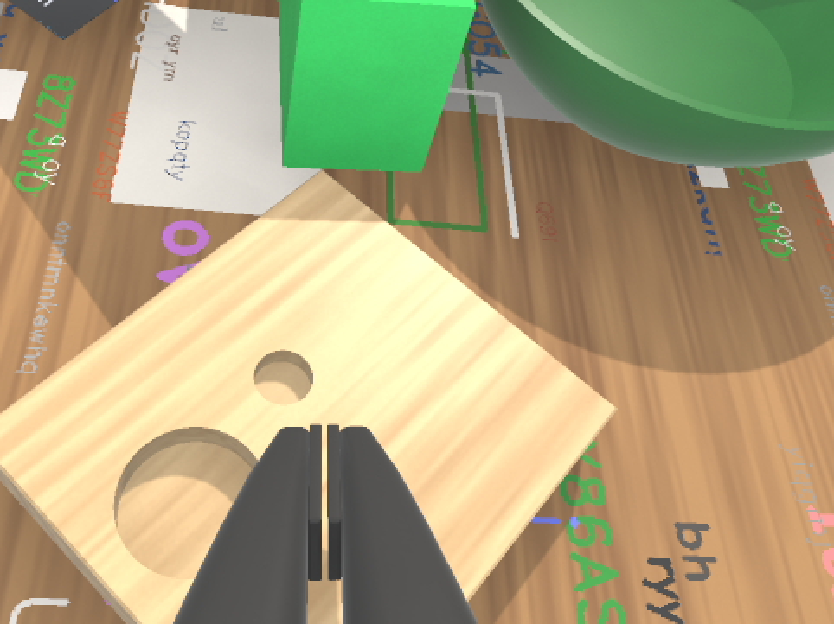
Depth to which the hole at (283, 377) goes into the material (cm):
0.5
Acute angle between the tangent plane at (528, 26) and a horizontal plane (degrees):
80
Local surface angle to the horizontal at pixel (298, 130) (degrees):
90
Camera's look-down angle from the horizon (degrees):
58
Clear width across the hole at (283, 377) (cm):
1.1
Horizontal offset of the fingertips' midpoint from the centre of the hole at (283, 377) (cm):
2.0
